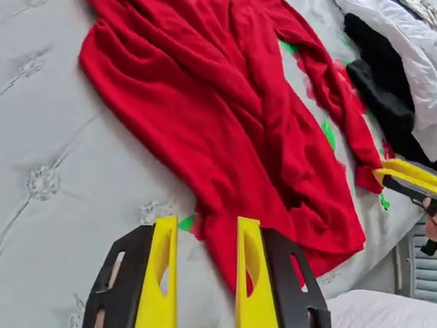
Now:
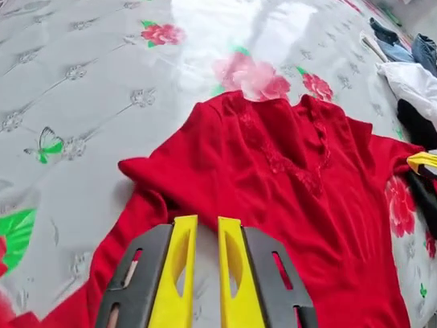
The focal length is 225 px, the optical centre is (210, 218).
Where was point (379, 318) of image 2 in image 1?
[325, 220]
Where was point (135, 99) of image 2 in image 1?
[29, 5]
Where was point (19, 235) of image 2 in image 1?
out of view
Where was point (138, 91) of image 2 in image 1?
out of view
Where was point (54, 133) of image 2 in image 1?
out of view
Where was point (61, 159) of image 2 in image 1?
out of view
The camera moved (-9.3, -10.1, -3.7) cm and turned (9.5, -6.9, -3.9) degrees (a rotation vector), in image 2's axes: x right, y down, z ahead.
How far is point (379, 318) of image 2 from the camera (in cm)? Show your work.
Same point in image 1: (325, 220)
Lens distortion: too large to triangulate
Depth by eye ~ 26.6 cm
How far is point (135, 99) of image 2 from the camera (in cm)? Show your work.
Same point in image 1: (29, 5)
Lens distortion: too large to triangulate
Depth by eye ~ 24.5 cm
